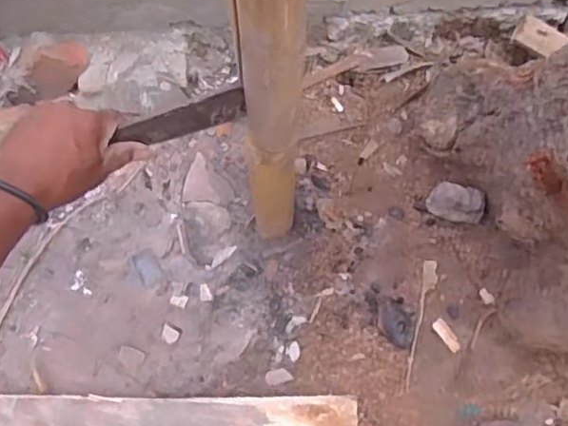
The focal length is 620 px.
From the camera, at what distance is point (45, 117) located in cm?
47.3

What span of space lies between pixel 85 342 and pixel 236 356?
0.709ft

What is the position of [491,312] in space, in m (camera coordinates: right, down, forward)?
(0.292, 0.140, 0.887)

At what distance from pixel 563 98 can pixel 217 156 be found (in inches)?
19.26

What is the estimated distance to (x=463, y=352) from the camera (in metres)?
0.886

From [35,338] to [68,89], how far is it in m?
0.365

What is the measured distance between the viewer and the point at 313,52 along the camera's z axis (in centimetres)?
94.2

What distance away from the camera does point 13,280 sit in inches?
34.74

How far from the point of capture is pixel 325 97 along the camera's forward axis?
3.056 feet

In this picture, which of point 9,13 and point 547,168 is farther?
point 9,13

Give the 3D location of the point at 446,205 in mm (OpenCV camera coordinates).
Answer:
(231, -10, 888)

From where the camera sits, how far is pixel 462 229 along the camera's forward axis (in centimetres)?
91.1

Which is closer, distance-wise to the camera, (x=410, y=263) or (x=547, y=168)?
(x=547, y=168)

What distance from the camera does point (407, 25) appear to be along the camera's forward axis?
0.915 m

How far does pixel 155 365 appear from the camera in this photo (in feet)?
2.813

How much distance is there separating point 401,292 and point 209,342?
0.283 meters

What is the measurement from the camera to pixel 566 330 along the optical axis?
0.727m

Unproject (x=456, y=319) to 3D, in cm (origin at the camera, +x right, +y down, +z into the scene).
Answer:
(24.5, 15.2, 89.4)

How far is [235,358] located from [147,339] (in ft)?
0.413

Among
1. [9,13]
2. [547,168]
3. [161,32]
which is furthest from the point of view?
[161,32]

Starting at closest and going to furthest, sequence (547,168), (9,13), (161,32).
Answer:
(547,168) → (9,13) → (161,32)

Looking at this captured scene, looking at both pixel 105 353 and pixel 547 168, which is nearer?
pixel 547 168

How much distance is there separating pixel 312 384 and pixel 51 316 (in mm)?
385
